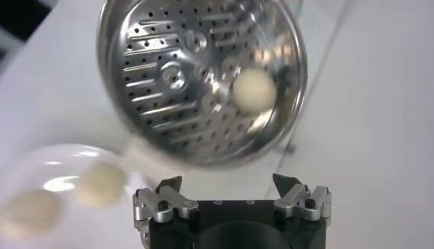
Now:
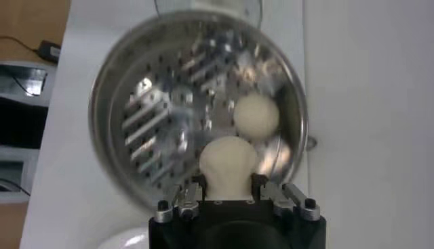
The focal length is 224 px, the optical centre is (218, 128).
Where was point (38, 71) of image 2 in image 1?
out of view
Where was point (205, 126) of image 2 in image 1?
[205, 77]
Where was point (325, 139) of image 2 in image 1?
[301, 152]
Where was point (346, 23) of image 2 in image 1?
[363, 63]
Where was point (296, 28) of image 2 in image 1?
[319, 45]
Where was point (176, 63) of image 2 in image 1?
[205, 9]
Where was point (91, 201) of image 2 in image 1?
[62, 104]
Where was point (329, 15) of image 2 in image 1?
[352, 48]
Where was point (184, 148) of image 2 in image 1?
[176, 87]
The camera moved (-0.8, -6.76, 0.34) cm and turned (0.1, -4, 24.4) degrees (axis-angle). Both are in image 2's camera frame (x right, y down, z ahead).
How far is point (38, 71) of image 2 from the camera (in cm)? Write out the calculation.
In image 1: out of view, so can't triangulate
Depth by eye ~ 93.5 cm
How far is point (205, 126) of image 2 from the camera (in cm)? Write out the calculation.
In image 1: (205, 77)
Lens distortion: small
Corrected for the turn = (205, 77) rotated by (-0.1, 4, -24.4) degrees = (200, 84)
Shift in y = 84 - 126 = -42 px
Pixels from centre = 84 - 128 = -44 px
Depth = (focal length * move down - pixels from centre * move ahead) / shift = (224 * (-6.76) - (-44) * 0.34) / (-42) = (-1514.24 - (-14.96)) / (-42) = -1499.28 / (-42) = 35.7 cm
